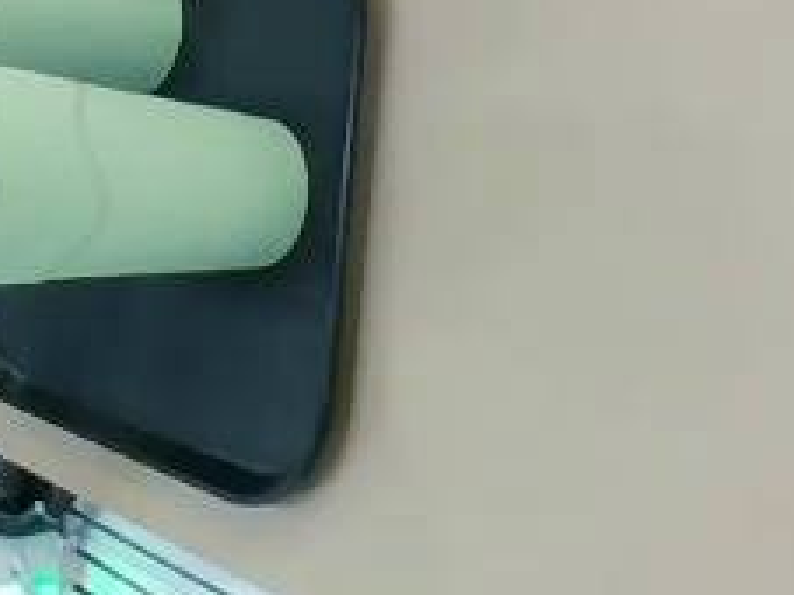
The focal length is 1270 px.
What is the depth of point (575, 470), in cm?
42.7
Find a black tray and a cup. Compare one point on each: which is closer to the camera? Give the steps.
Black tray: pixel (201, 376), depth ≈ 59.8 cm
Cup: pixel (29, 176), depth ≈ 44.2 cm
Depths: 44.2 < 59.8
Answer: cup
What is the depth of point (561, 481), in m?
0.432
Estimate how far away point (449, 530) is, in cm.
47.2
